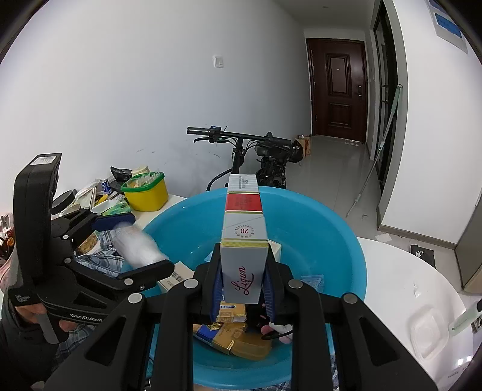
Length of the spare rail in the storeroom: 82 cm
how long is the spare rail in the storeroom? 82 cm
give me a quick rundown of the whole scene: A gripper is holding a long white-and-red box upright over a big round teal tub with assorted items in it. Behind it are handlebars, white walls and a hallway leading to a dark brown door. There's clutter on the left, including a small green container.
Is the width of the long white-and-red cigarette carton at column 244, row 235 above 0.01 m? Yes or no? Yes
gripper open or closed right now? Closed on a long box
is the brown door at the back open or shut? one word Shut
What's the camera depth reading for the long white-and-red cigarette carton at column 244, row 235 (metres)? 0.088 m
